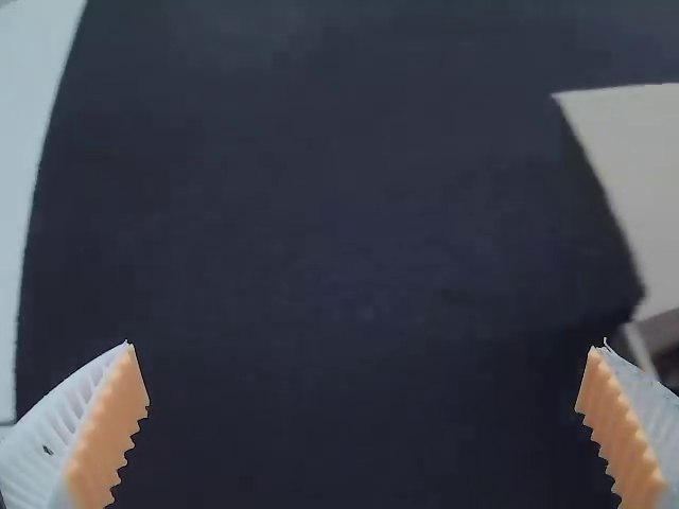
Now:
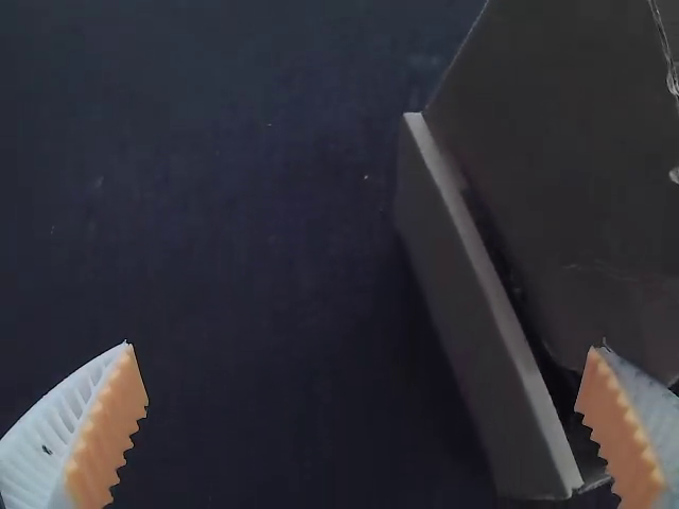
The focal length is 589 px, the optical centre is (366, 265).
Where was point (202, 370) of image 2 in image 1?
[462, 469]
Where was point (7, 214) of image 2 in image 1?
[284, 321]
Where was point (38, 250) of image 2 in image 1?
[320, 359]
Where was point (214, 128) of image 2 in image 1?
[478, 290]
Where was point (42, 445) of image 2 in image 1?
on the gripper
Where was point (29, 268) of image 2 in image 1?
[310, 372]
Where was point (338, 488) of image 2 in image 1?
out of view
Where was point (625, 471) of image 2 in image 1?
on the gripper
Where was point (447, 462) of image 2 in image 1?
out of view
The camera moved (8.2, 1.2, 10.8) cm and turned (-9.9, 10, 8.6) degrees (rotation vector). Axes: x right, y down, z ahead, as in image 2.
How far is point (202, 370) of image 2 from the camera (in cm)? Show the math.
In image 1: (462, 469)
Lens distortion: too large to triangulate
Depth ≈ 23.9 cm
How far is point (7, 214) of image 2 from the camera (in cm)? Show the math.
In image 1: (284, 321)
Lens distortion: too large to triangulate
Depth ≈ 27.0 cm
